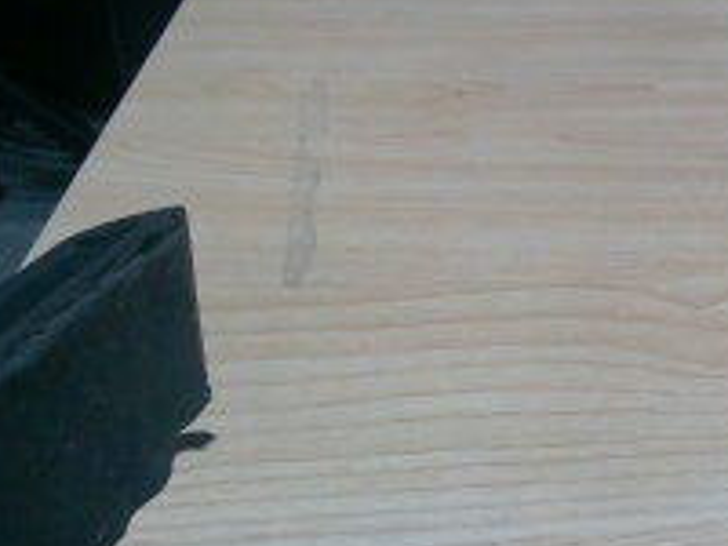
The z-distance from the camera to the surface at 722,9 is 0.443 m.
The distance from the surface at 431,362 to the surface at 722,9 is 0.354 m.
From where the picture was taken, the surface at 38,416 is about 0.068 m away.
The surface at 431,362 is at a depth of 0.216 m.
In this image, the depth of the surface at 707,260 is roughly 0.244 m.
